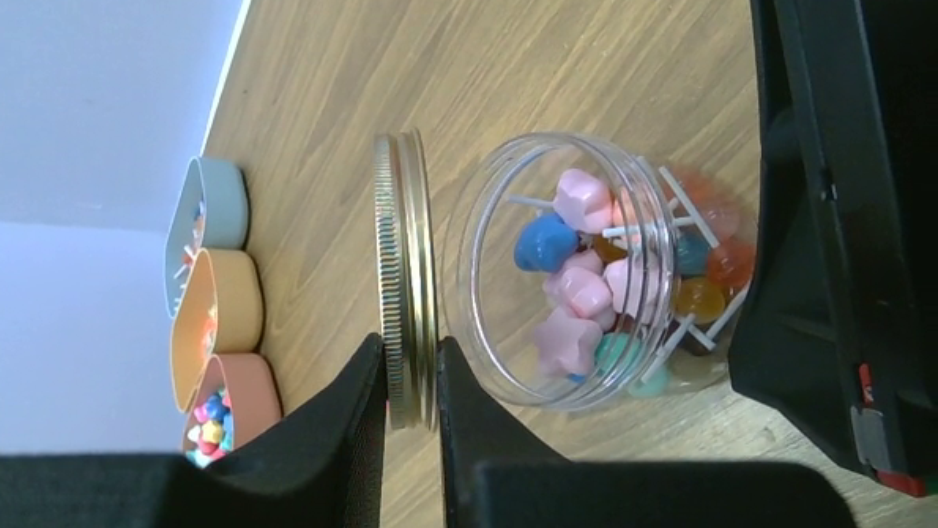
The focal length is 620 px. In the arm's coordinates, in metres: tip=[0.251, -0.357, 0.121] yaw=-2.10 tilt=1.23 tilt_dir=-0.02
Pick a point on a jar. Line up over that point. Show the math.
Jar: pixel (582, 301)
Going straight down, the gripper lands at: (604, 346)
Gap right in the picture ≈ -0.006 m
Gap up in the picture ≈ 0.014 m
Picture right, in the arm's axes = (cos(yaw), sin(yaw)) = (cos(-2.10), sin(-2.10)) = (-0.505, -0.863)
Picture up, in the arm's axes = (-sin(yaw), cos(yaw)) = (0.863, -0.505)
Move = gap right × picture right + gap up × picture up = -0.006 × (-0.505, -0.863) + 0.014 × (0.863, -0.505) = (0.015, -0.002) m
Target = tip + move = (0.251, -0.357) + (0.015, -0.002) = (0.266, -0.359) m
Length of the move = √(0.015² + (-0.002)²) = 0.015 m
Lined up before the move (within 0.02 m)? 0.015 < 0.02, so yes
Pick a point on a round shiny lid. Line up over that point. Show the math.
Round shiny lid: pixel (407, 289)
Going straight down, the gripper lands at: (604, 346)
Gap right in the picture ≈ 0.014 m, after correcting for the viewing angle (in raw pixels, the point is left of the landing spot)
Gap up in the picture ≈ 0.014 m
Picture right, in the arm's axes = (cos(yaw), sin(yaw)) = (cos(-2.10), sin(-2.10)) = (-0.505, -0.863)
Picture up, in the arm's axes = (-sin(yaw), cos(yaw)) = (0.863, -0.505)
Move = gap right × picture right + gap up × picture up = 0.014 × (-0.505, -0.863) + 0.014 × (0.863, -0.505) = (0.005, -0.019) m
Target = tip + move = (0.251, -0.357) + (0.005, -0.019) = (0.256, -0.376) m
Length of the move = √(0.005² + (-0.019)²) = 0.01965 m
Lined up before the move (within 0.02 m)? 0.01965 < 0.02, so yes
